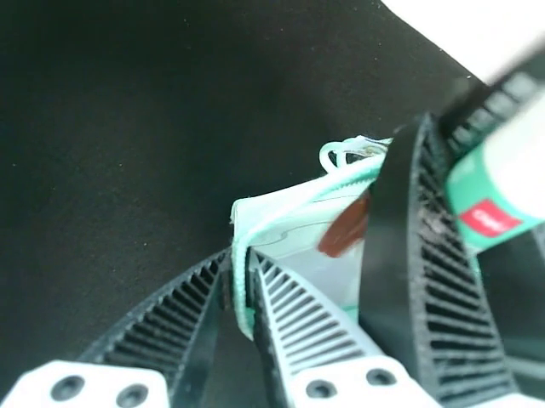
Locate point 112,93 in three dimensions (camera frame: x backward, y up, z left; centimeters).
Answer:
(-28.0, 8.3, 11.5)

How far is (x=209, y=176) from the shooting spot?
0.935 feet

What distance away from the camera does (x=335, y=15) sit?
31.0 centimetres

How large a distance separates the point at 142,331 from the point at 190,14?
27.0 centimetres

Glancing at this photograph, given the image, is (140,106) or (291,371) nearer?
(291,371)

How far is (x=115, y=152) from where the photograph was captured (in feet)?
0.90

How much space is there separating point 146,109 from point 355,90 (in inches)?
6.36

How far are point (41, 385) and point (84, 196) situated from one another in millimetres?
212

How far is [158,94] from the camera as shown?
28.6cm

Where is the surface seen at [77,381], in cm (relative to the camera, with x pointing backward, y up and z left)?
(-7.4, -3.3, 3.7)

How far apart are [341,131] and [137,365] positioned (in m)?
0.25

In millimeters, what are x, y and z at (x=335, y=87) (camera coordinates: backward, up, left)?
(-305, 95, -50)

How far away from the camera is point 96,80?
278 millimetres

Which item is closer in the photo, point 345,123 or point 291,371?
point 291,371

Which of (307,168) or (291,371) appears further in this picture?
(307,168)

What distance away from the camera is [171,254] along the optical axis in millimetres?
270

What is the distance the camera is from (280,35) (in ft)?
0.99

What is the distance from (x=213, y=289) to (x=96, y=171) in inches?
7.40

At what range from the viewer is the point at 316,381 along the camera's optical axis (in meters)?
0.07

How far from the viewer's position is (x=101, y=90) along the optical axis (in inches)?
10.94

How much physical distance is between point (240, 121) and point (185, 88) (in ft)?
0.16
